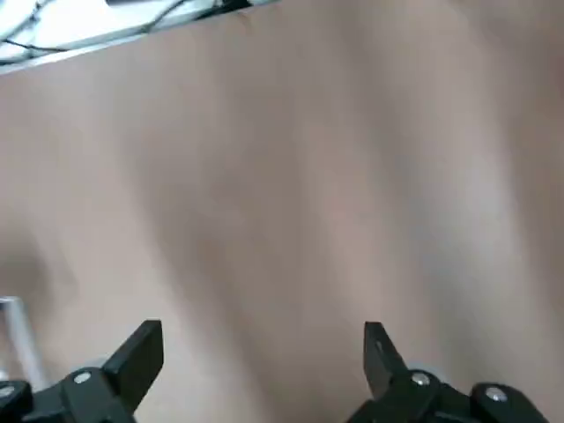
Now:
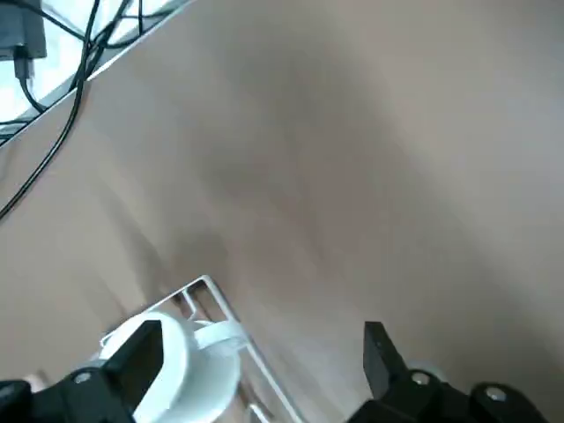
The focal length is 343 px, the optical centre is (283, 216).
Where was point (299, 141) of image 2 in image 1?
[146, 200]
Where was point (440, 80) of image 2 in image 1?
[278, 185]
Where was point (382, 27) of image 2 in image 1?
[244, 130]
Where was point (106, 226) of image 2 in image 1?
out of view
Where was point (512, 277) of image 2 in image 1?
[295, 358]
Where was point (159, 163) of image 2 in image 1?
[6, 182]
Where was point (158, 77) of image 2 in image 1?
[32, 106]
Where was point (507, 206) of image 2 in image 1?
[305, 300]
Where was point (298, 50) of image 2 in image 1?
[168, 125]
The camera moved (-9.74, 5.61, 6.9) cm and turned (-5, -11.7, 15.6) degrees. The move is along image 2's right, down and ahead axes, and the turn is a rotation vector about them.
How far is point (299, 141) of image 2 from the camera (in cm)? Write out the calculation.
Same point in image 1: (146, 200)
Lens distortion: small
Without the rotation = (146, 200) rotated by (5, 11.7, -15.6) degrees = (218, 198)
Parallax in x = 218 - 299 = -81 px
Pixels from centre = 218 - 283 = -65 px
Depth = (focal length * move right - pixels from centre * move ahead) / parallax = (343 * (-9.74) - (-65) * 6.9) / (-81) = (-3340.82 - (-448.5)) / (-81) = -2892.32 / (-81) = 35.7 cm
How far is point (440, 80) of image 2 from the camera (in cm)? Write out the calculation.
Same point in image 1: (278, 185)
Lens distortion: small
Without the rotation = (278, 185) rotated by (5, 11.7, -15.6) degrees = (336, 147)
Parallax in x = 336 - 440 = -104 px
Pixels from centre = 336 - 283 = 53 px
Depth = (focal length * move right - pixels from centre * move ahead) / parallax = (343 * (-9.74) - 53 * 6.9) / (-104) = (-3340.82 - 365.7) / (-104) = -3706.52 / (-104) = 35.6 cm
